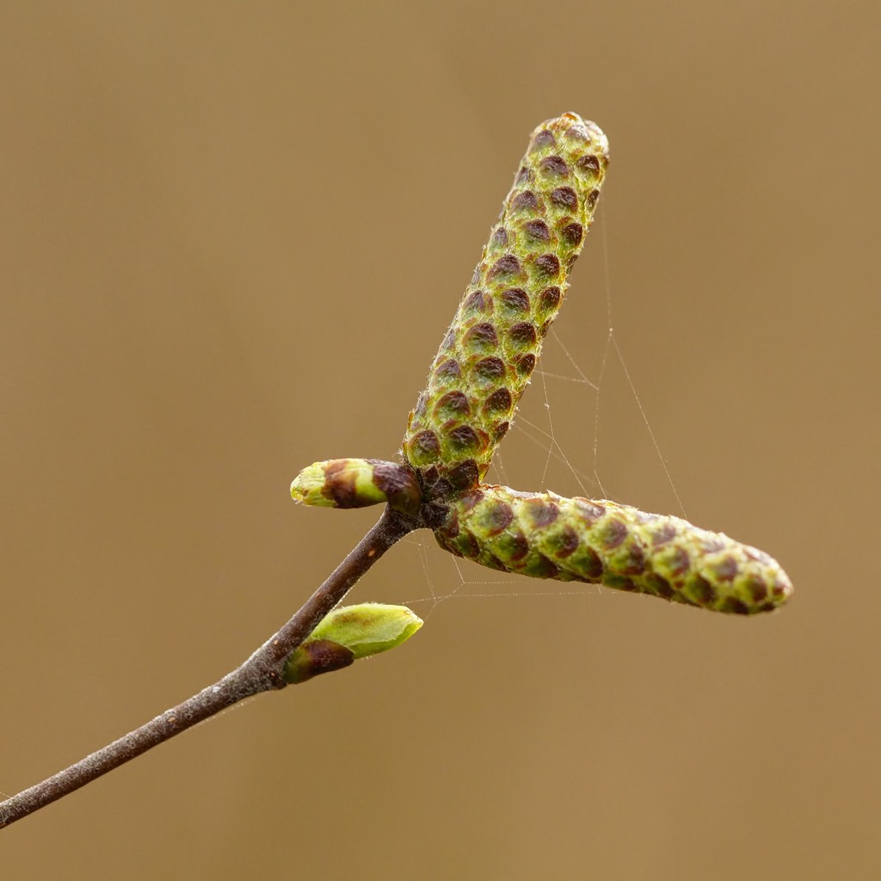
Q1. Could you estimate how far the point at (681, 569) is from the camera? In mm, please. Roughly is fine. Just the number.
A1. 31

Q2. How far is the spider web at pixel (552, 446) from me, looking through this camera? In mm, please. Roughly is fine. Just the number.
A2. 94

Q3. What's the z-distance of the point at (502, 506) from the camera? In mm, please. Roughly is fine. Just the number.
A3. 33

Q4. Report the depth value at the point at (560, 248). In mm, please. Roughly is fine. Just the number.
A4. 34

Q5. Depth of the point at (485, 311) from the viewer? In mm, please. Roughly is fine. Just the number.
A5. 34

